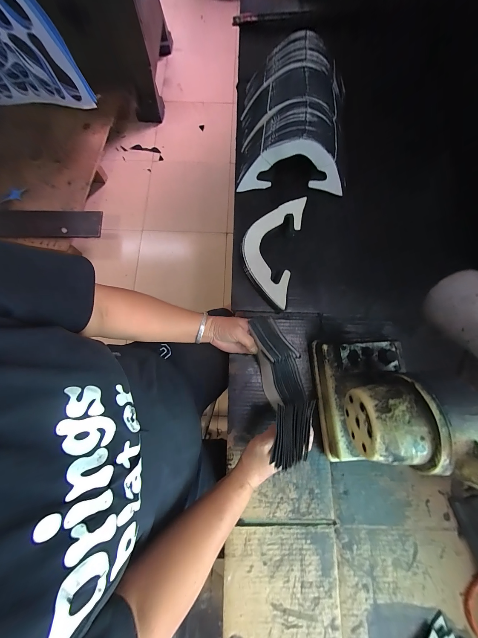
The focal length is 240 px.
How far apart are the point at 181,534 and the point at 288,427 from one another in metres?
0.21

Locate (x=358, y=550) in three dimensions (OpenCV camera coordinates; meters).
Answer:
(0.209, 0.405, 0.440)

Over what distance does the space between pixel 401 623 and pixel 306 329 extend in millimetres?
516

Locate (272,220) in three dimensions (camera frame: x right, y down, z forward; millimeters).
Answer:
(75, -227, 535)

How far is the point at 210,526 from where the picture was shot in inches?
13.55

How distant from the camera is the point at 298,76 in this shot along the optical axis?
508 millimetres

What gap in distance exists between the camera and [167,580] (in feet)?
0.98

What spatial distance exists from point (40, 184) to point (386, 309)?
1.90 m

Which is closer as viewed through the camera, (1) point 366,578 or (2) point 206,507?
(2) point 206,507

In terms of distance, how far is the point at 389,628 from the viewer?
42.8 centimetres

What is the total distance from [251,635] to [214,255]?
1357 mm

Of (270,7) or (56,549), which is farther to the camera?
(270,7)

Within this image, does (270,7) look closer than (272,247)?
No

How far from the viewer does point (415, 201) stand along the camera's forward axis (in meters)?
0.53

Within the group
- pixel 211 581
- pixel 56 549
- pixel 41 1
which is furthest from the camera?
pixel 41 1

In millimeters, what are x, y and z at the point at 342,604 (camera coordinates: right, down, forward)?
(174, 479, 426)

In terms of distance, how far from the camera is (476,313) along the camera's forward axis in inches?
8.10

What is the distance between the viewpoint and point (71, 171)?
4.400ft

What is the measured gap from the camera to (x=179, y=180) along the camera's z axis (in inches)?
59.11

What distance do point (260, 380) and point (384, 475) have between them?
0.29m

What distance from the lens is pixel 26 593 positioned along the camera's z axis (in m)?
0.16

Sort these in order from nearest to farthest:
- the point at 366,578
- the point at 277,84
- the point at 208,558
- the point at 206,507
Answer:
the point at 208,558, the point at 206,507, the point at 366,578, the point at 277,84

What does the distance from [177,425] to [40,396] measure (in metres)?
0.20
